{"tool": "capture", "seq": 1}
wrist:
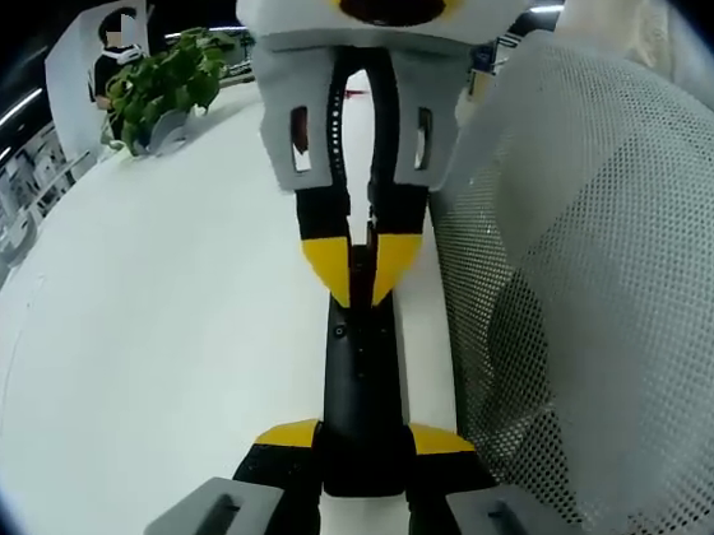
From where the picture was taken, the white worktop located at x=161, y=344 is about 15 cm away.
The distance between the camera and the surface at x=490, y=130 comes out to 18 cm.
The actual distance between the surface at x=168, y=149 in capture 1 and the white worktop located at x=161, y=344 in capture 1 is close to 48 cm.
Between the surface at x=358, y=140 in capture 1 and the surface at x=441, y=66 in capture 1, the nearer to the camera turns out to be the surface at x=441, y=66 in capture 1.
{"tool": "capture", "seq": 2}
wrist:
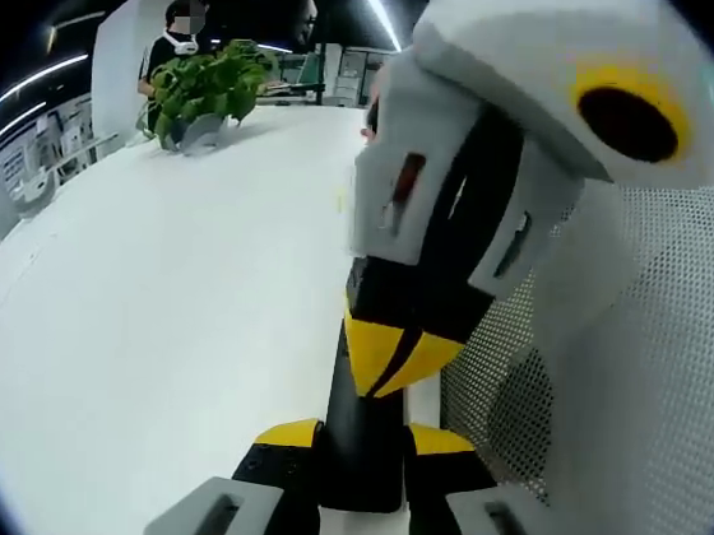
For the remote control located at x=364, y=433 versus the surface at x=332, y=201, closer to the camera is the remote control located at x=364, y=433.
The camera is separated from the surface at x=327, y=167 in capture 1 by 10 cm.
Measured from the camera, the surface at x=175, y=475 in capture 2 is 8 cm away.
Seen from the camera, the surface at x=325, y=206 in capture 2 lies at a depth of 29 cm.
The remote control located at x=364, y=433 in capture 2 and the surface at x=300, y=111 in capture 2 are 123 cm apart.
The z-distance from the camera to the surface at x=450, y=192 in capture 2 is 8 cm.
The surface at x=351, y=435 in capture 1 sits 10 cm from the camera.
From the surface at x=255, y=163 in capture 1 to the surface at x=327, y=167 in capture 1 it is 27 cm.
